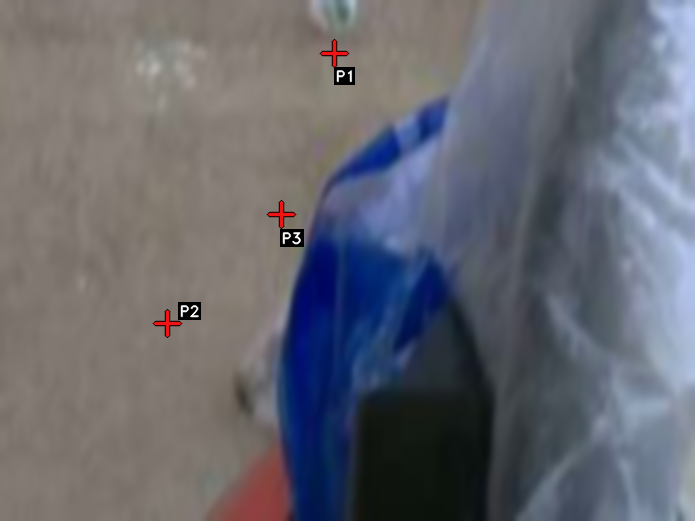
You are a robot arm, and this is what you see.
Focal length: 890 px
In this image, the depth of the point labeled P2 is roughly 535 mm.
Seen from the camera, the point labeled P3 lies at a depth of 593 mm.
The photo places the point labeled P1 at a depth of 663 mm.
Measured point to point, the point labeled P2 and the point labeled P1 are 214 mm apart.
